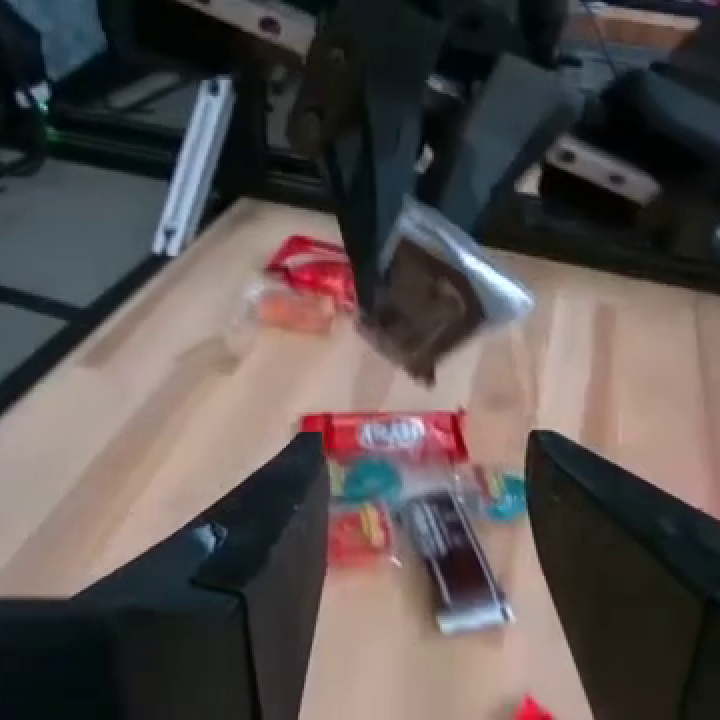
Gripper pointing at the red candy at (x=419, y=437) with under 0.05 metres of offset from its axis?
No
How far forward until the jaws are level with the red candy at (x=419, y=437)? Round it.
0.21 metres forward.
